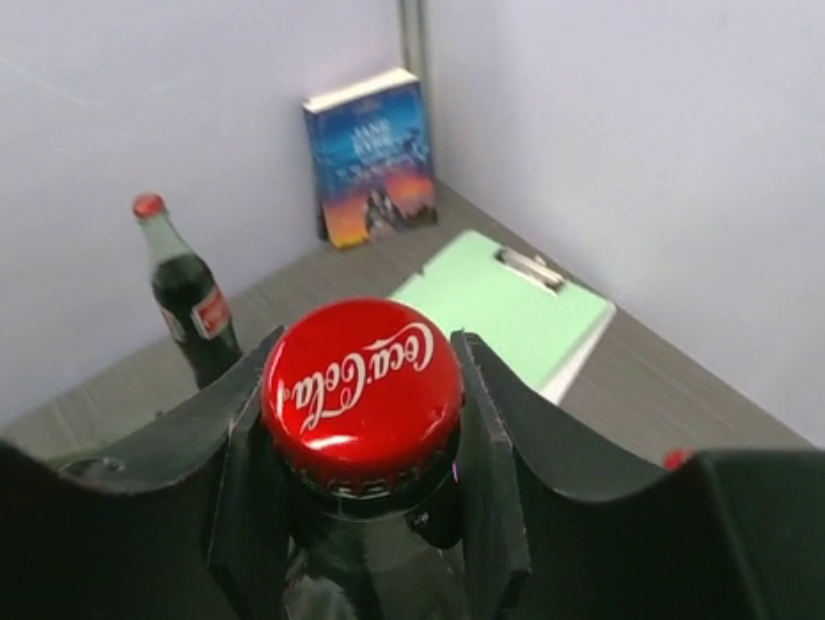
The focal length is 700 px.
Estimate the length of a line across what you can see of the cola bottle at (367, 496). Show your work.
Real span ≈ 2.7 cm
Opposite edges: (294, 501), (457, 491)
Span in pixels = √((457 − 294)² + (501 − 491)²) = 163 px
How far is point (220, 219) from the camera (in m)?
0.869
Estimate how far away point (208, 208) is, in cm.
84.9
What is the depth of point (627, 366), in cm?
77.4
